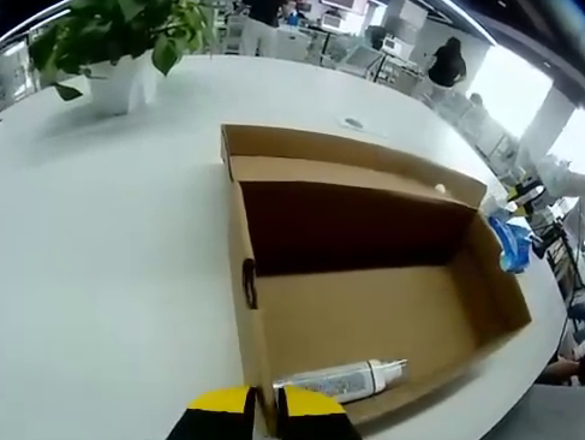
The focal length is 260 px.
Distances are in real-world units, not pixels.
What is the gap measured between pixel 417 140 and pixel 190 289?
0.647m

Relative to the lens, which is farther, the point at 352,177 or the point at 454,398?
the point at 352,177

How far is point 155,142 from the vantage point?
0.333 metres

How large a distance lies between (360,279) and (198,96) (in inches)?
18.73

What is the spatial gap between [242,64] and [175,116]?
45.8 cm

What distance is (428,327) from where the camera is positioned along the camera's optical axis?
0.227 meters

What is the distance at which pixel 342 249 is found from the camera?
23.6 cm

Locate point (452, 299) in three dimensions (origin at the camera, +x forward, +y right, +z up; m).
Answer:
(0.261, 0.204, -0.088)

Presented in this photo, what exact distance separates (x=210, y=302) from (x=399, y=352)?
18.1cm

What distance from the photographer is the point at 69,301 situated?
0.156 m

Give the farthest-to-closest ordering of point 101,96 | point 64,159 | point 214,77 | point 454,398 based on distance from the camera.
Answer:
1. point 214,77
2. point 101,96
3. point 64,159
4. point 454,398

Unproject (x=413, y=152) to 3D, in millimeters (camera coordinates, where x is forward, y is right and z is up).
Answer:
(528, 280, 168)

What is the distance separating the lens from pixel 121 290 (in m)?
0.181

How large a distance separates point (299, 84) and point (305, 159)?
1.429ft

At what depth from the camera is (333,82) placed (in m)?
0.763

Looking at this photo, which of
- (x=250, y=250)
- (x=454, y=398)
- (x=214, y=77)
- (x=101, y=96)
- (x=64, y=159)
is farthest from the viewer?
(x=214, y=77)

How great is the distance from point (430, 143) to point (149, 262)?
72.4 cm

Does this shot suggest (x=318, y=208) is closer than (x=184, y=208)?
Yes

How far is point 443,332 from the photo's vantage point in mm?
227

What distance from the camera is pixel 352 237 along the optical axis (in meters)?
0.225

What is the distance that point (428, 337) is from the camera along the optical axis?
21.9 centimetres

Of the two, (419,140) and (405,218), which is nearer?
(405,218)

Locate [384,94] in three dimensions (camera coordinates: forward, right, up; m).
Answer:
(0.866, 0.366, 0.507)
